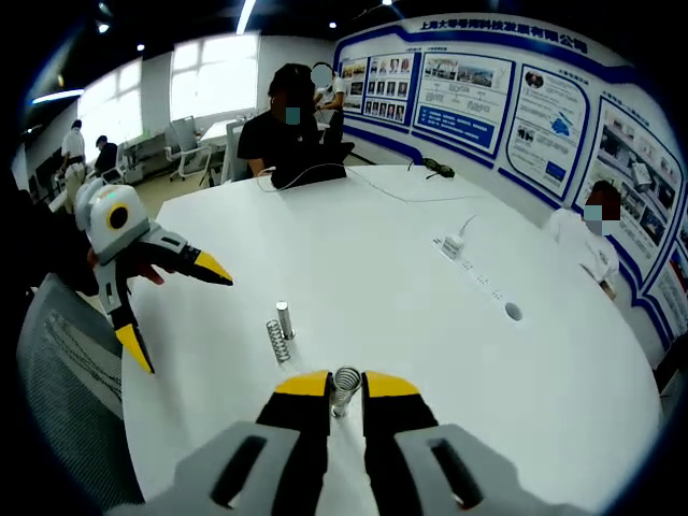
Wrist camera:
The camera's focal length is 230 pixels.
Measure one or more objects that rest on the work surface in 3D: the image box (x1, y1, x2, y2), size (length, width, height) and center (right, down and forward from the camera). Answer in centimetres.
1. silver metal cylinder: [276, 301, 295, 340], [1.3, 0.9, 5.8], [-6.2, 7.1, 23.3] cm

